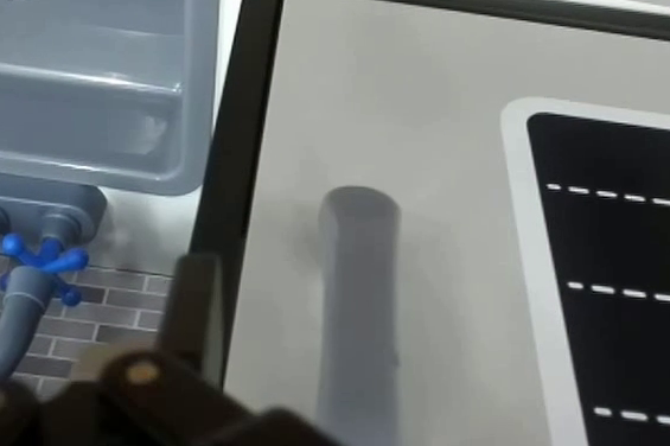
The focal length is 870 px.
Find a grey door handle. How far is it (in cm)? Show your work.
Pixel: (358, 329)
Edges: (323, 329), (395, 329)
Apparent size = 395 − 323 = 72 px
True size ≈ 1.5 cm
Depth = focal length × true size / apparent size = 870 × 1.5 / 72 = 18.1 cm
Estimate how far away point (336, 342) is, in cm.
17.7
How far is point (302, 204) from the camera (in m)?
0.242
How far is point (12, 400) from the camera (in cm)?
10.8
